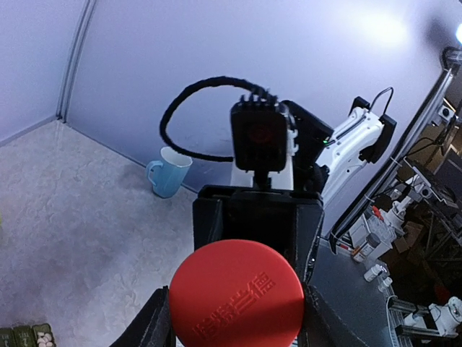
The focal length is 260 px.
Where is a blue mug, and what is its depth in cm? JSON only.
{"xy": [166, 173], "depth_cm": 57.9}
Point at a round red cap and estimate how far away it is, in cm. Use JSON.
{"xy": [236, 292], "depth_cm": 8.2}
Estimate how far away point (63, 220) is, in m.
0.424
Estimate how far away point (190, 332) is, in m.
0.079
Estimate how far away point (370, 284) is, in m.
0.712
